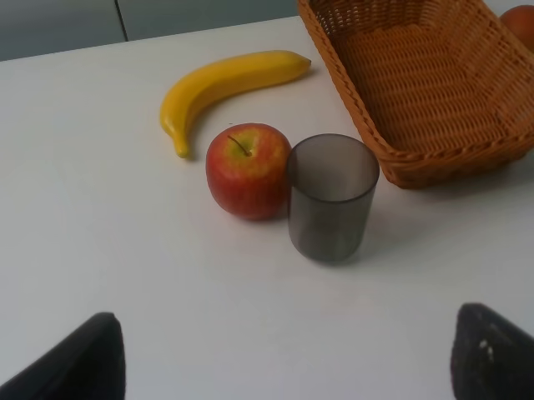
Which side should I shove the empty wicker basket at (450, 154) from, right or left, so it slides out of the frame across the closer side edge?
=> left
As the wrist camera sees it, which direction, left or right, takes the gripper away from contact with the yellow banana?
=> right
